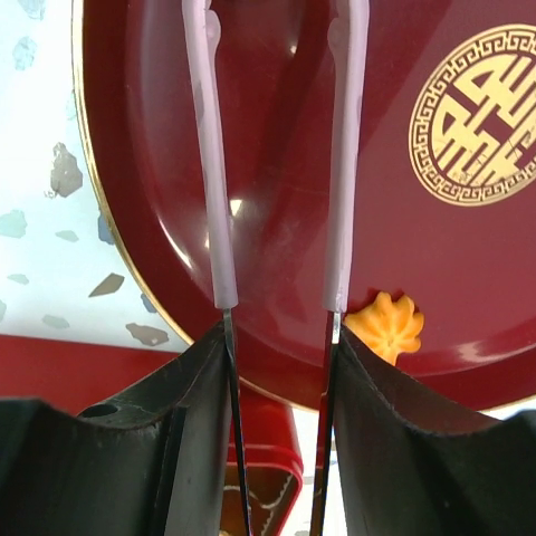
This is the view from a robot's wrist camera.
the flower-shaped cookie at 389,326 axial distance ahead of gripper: 3.6 cm
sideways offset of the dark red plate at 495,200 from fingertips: Right by 9.5 cm
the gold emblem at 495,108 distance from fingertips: 12.0 cm
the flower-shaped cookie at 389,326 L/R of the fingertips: Right
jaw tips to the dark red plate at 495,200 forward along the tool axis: 6.8 cm
